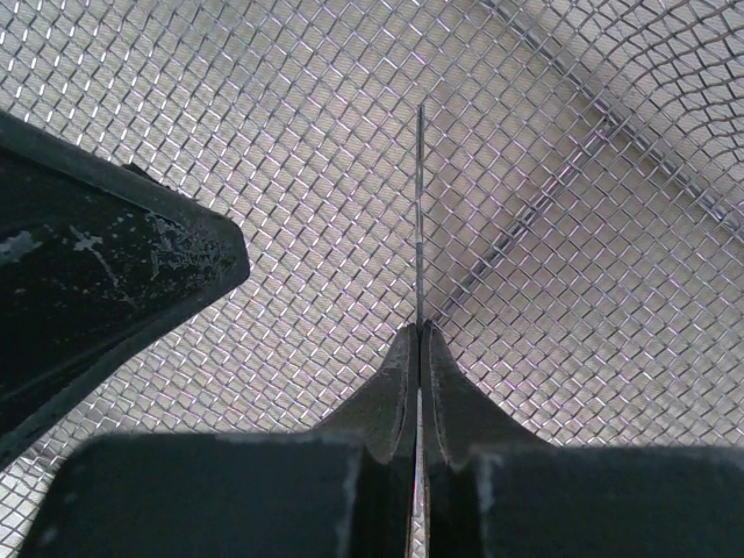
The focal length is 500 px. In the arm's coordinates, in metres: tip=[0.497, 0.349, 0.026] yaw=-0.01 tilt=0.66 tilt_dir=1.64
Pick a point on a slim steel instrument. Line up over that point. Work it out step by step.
Slim steel instrument: at (420, 209)
Spot straight below the gripper: (422, 324)
Gap right in the image ≈ 0.000 m
Gap up in the image ≈ 0.036 m
Image right, in the arm's axes = (cos(yaw), sin(yaw)) = (cos(-0.01), sin(-0.01)) = (1.000, -0.010)
Image up, in the arm's axes = (-sin(yaw), cos(yaw)) = (0.010, 1.000)
Move = gap right × image right + gap up × image up = 0.000 × (1.000, -0.010) + 0.036 × (0.010, 1.000) = (0.000, 0.036) m
Target = tip + move = (0.497, 0.349) + (0.000, 0.036) = (0.497, 0.385) m
Distance to move = √(0.000² + 0.036²) = 0.036 m
Already lined up (within 0.02 m)? 0.036 ≥ 0.02, so no
